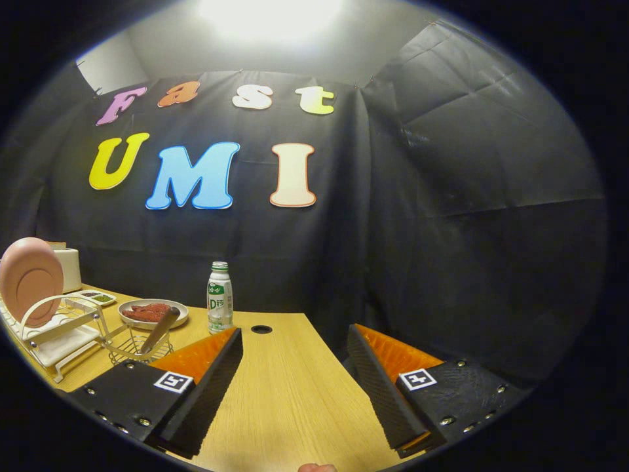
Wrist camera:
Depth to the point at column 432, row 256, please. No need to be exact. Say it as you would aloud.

fifty-four centimetres

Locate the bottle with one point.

column 219, row 297

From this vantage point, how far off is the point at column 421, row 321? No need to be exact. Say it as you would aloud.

fifty-two centimetres

